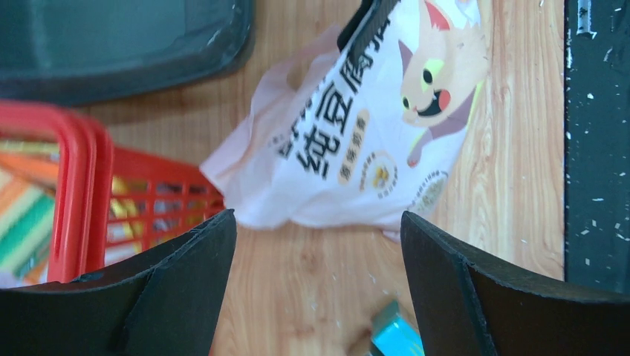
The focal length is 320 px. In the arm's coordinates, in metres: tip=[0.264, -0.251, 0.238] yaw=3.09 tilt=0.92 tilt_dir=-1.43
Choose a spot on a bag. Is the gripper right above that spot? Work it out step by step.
Bag: at (339, 152)
Where the gripper would land: (346, 206)
Error right in the image ~ -0.002 m
Error up in the image ~ 0.037 m
Image right, in the arm's axes = (cos(yaw), sin(yaw)) = (cos(3.09), sin(3.09)) = (-0.999, 0.052)
Image up, in the arm's axes = (-sin(yaw), cos(yaw)) = (-0.052, -0.999)
Move = error right * image right + error up * image up = -0.002 * (-0.999, 0.052) + 0.037 * (-0.052, -0.999) = (0.000, -0.037) m
Goal = tip + move = (0.264, -0.251) + (0.000, -0.037) = (0.264, -0.288) m
Distance to move = sqrt(0.000**2 + (-0.037)**2) = 0.037 m
Lined up (within 0.02 m)? 0.037 >= 0.02, so no
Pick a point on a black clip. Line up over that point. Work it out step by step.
Black clip: at (351, 29)
Where the gripper would land: (346, 206)
Error right in the image ~ 0.006 m
Error up in the image ~ 0.112 m
Image right, in the arm's axes = (cos(yaw), sin(yaw)) = (cos(3.09), sin(3.09)) = (-0.999, 0.052)
Image up, in the arm's axes = (-sin(yaw), cos(yaw)) = (-0.052, -0.999)
Move = error right * image right + error up * image up = 0.006 * (-0.999, 0.052) + 0.112 * (-0.052, -0.999) = (-0.012, -0.112) m
Goal = tip + move = (0.264, -0.251) + (-0.012, -0.112) = (0.252, -0.363) m
Distance to move = sqrt((-0.012)**2 + (-0.112)**2) = 0.113 m
Lined up already (within 0.02 m)? 0.113 >= 0.02, so no
